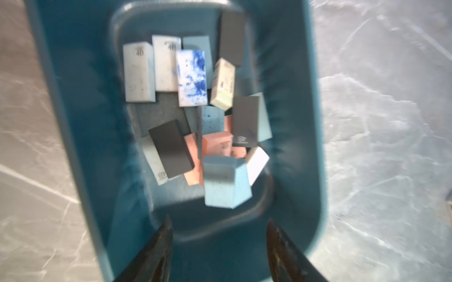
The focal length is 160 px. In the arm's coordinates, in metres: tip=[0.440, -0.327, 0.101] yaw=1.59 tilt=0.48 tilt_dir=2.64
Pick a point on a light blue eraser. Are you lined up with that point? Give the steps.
Light blue eraser: at (226, 181)
Spot straight below the gripper: (209, 200)
Error right in the image ≈ 0.011 m
Error up in the image ≈ 0.018 m
Image right, in the arm's axes = (cos(yaw), sin(yaw)) = (cos(1.59), sin(1.59)) = (-0.019, 1.000)
Image up, in the arm's axes = (-sin(yaw), cos(yaw)) = (-1.000, -0.019)
Move = error right · image right + error up · image up = 0.011 · (-0.019, 1.000) + 0.018 · (-1.000, -0.019) = (-0.018, 0.011) m
Goal = tip + move = (0.440, -0.327) + (-0.018, 0.011) = (0.422, -0.316) m
Length of the move = √((-0.018)² + 0.011²) = 0.021 m
Lined up (within 0.02 m)? 0.021 ≥ 0.02, so no
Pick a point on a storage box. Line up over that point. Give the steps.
Storage box: at (85, 122)
Spot straight below the gripper: (209, 200)
Error right in the image ≈ -0.079 m
Error up in the image ≈ 0.060 m
Image right, in the arm's axes = (cos(yaw), sin(yaw)) = (cos(1.59), sin(1.59)) = (-0.019, 1.000)
Image up, in the arm's axes = (-sin(yaw), cos(yaw)) = (-1.000, -0.019)
Move = error right · image right + error up · image up = -0.079 · (-0.019, 1.000) + 0.060 · (-1.000, -0.019) = (-0.058, -0.080) m
Goal = tip + move = (0.440, -0.327) + (-0.058, -0.080) = (0.382, -0.407) m
Length of the move = √((-0.058)² + (-0.080)²) = 0.099 m
Already lined up (within 0.02 m)? 0.099 ≥ 0.02, so no
